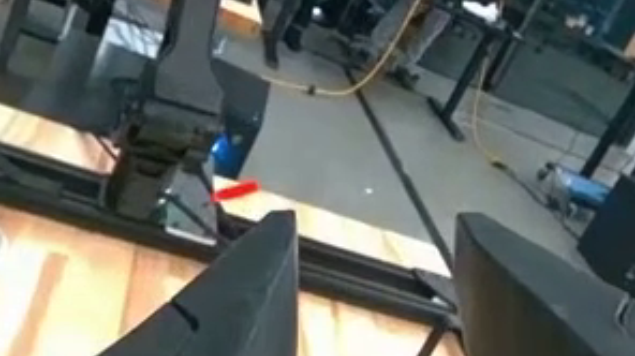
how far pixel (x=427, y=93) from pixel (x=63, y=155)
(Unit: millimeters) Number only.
4475
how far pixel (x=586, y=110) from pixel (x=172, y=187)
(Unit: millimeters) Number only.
4926
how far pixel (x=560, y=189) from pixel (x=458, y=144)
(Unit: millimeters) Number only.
706
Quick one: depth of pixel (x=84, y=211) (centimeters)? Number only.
63.4
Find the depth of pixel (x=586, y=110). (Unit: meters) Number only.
5.086
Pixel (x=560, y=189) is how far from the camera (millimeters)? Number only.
4091
